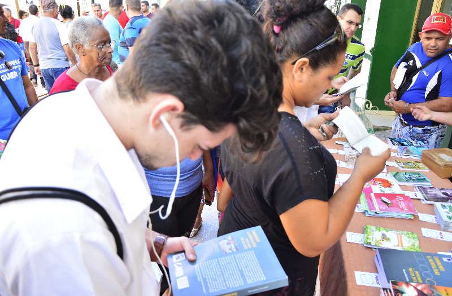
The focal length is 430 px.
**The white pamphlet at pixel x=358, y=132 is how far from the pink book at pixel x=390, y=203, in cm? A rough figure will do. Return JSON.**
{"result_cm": 29}

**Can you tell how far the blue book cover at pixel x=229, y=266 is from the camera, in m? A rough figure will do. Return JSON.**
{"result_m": 0.82}

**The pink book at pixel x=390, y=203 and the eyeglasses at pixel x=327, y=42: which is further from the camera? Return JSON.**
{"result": "pink book"}

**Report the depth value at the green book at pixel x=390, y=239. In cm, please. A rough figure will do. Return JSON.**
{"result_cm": 110}

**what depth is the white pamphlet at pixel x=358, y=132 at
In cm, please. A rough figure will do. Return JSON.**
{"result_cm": 112}

